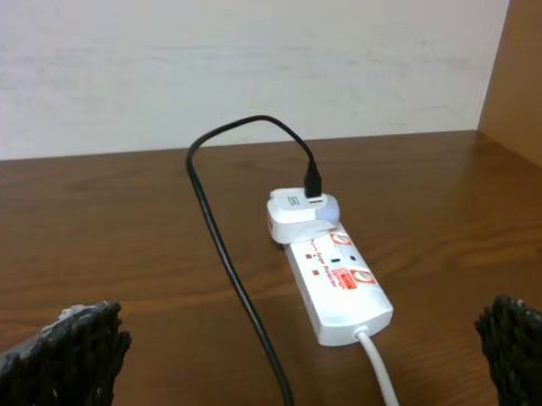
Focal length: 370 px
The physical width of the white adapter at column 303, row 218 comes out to 7 cm.
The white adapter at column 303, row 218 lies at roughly 35 cm from the camera.
